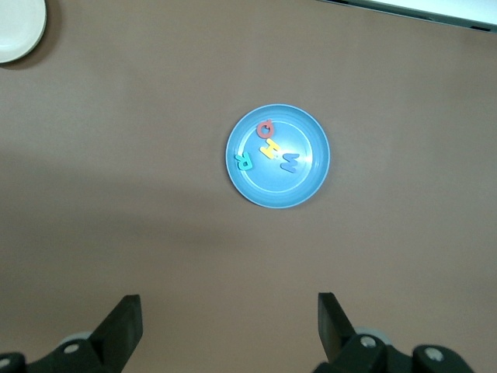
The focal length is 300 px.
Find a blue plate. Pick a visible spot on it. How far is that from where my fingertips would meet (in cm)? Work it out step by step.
Where the fingertips would meet: at (230, 297), depth ≈ 16.4 cm
Blue plate: at (278, 155), depth ≈ 58.5 cm
Forward = object depth - fingertip depth = 58.5 - 16.4 = 42.1 cm
Right of the fingertips ≈ 6.5 cm
Down from the fingertips ≈ -12.2 cm
Straight-line distance = sqrt(forward^2 + right^2 + down^2) = sqrt(42.1^2 + 6.5^2 + (-12.2)^2) = 44.3 cm
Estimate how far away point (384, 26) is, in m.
0.572
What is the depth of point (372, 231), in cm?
59.5
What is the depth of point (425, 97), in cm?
57.9
